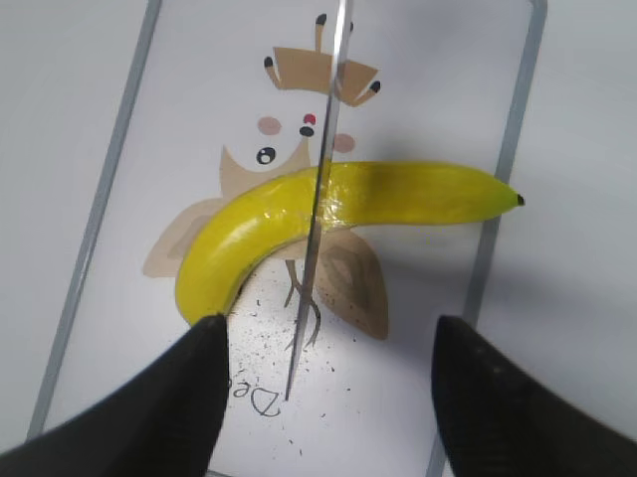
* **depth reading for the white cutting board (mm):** 275
